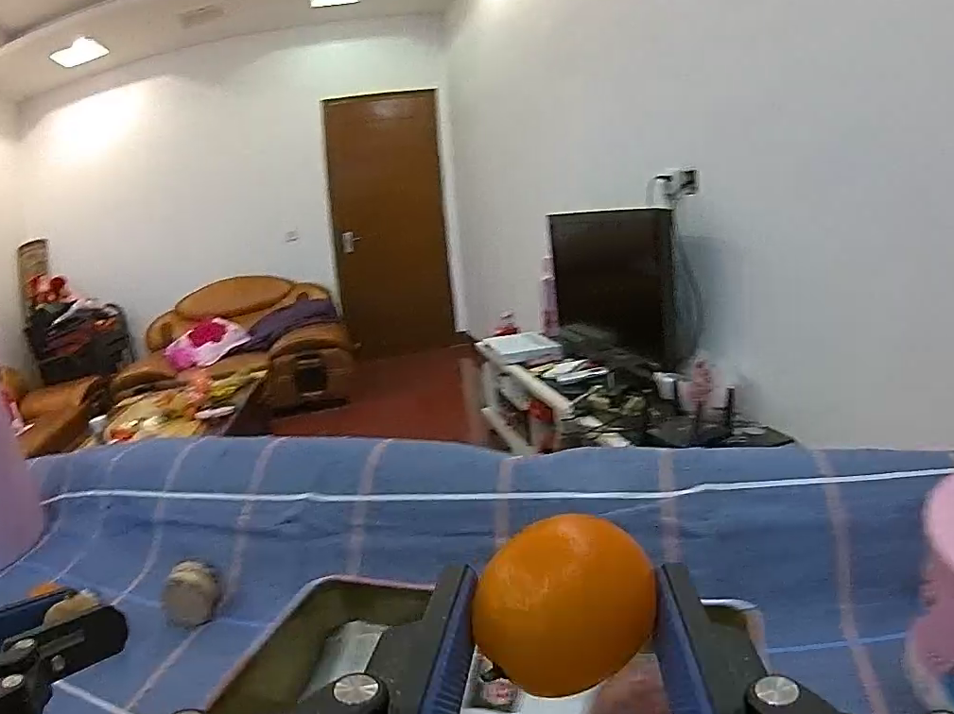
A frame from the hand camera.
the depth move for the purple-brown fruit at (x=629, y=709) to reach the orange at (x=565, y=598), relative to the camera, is closer
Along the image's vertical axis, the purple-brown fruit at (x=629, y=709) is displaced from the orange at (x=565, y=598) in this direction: down.
